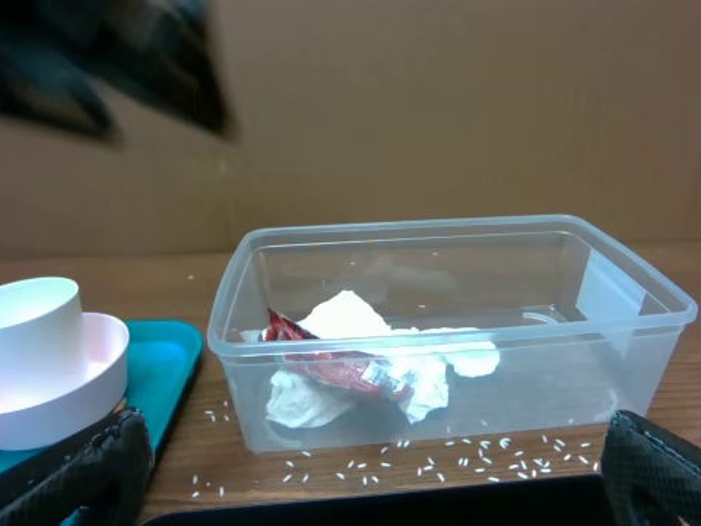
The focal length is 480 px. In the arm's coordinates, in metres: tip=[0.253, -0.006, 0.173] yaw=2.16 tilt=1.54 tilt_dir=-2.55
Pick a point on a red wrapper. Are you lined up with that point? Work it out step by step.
Red wrapper: at (333, 364)
Where the gripper would land if it went straight down: below the picture
Error right in the picture ≈ -0.028 m
Error up in the picture ≈ 0.162 m
Picture right, in the arm's axes = (cos(yaw), sin(yaw)) = (cos(2.16), sin(2.16)) = (-0.556, 0.831)
Picture up, in the arm's axes = (-sin(yaw), cos(yaw)) = (-0.831, -0.556)
Move = error right * picture right + error up * picture up = -0.028 * (-0.556, 0.831) + 0.162 * (-0.831, -0.556) = (-0.119, -0.113) m
Target = tip + move = (0.253, -0.006) + (-0.119, -0.113) = (0.134, -0.119) m
Length of the move = sqrt((-0.119)^2 + (-0.113)^2) = 0.164 m
Lined up (within 0.02 m)? 0.164 >= 0.02, so no
